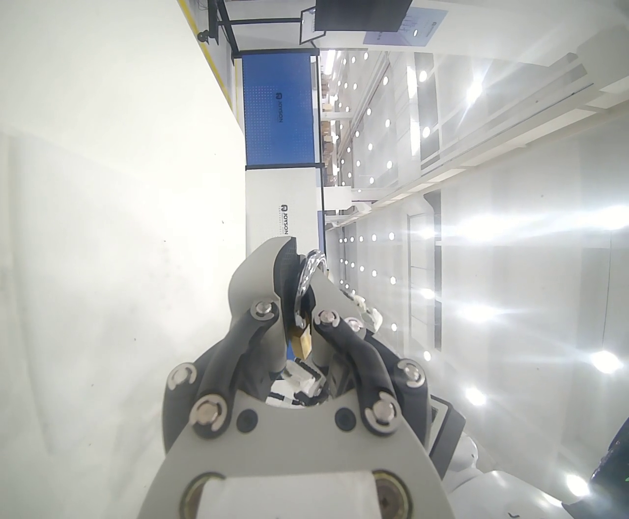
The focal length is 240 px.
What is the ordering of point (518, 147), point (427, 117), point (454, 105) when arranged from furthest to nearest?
point (427, 117) → point (454, 105) → point (518, 147)

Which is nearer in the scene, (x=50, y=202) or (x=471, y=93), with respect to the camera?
(x=50, y=202)

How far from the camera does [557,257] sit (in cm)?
234.0

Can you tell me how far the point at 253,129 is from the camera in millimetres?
3046

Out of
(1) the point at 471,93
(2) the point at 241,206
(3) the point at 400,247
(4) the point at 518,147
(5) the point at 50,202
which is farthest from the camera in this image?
(3) the point at 400,247

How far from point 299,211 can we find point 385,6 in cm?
214.0

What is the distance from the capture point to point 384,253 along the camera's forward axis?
5.92m

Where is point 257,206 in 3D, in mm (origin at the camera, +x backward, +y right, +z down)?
(-3154, -650, -716)

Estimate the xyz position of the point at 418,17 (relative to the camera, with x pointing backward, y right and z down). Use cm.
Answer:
(-216.4, 114.2, -244.0)

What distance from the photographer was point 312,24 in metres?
2.16

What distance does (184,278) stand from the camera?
32.2cm

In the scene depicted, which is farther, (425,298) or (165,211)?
(425,298)

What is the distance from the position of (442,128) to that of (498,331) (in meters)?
3.22

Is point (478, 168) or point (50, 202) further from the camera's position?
point (478, 168)

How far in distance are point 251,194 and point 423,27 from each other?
2.68 metres

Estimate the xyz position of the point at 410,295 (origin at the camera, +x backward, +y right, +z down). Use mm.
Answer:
(-5007, 2253, 776)

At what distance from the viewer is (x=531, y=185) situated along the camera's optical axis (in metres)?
2.54

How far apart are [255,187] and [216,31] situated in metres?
1.59

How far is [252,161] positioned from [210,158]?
2.94 meters

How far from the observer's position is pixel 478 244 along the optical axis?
3.29m

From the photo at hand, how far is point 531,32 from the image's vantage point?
1.93 metres

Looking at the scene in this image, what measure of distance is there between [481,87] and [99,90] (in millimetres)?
4390

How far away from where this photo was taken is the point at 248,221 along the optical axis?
3.18 meters
